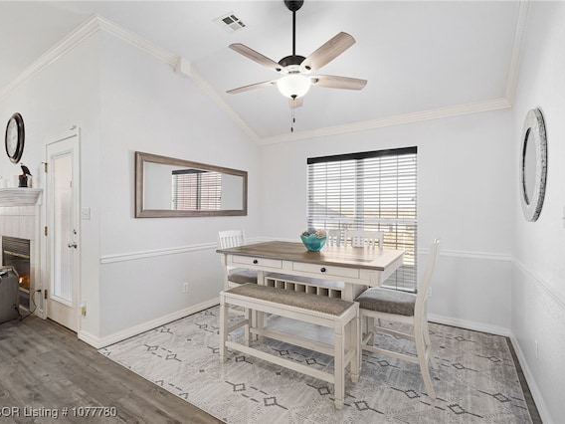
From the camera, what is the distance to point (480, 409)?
1890 millimetres

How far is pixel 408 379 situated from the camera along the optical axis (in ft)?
7.28

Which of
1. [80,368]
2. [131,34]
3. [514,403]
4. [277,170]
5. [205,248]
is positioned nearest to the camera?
[514,403]

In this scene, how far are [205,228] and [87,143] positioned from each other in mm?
1591

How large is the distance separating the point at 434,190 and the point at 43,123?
4568 mm

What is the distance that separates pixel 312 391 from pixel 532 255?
187 centimetres

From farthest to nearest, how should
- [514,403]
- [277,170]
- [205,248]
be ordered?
[277,170] → [205,248] → [514,403]

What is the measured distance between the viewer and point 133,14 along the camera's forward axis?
8.59ft

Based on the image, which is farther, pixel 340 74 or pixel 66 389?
pixel 340 74

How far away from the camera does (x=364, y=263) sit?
2.15 meters

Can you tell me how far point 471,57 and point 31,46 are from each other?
439 cm

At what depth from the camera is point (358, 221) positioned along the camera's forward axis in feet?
13.0

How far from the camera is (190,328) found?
3115 mm

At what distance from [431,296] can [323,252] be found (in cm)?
162

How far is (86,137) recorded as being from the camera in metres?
2.81

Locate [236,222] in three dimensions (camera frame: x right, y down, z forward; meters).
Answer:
(-0.68, 0.15, 4.34)

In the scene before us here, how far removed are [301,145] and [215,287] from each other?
2368 mm

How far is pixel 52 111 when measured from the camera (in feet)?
10.6

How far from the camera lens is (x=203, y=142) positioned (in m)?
3.79

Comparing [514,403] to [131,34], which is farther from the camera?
[131,34]

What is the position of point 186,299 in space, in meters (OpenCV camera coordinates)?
(-1.15, 1.04, 3.51)

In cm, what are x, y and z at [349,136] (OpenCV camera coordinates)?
(91, -101, 398)

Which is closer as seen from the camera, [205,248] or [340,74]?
[340,74]
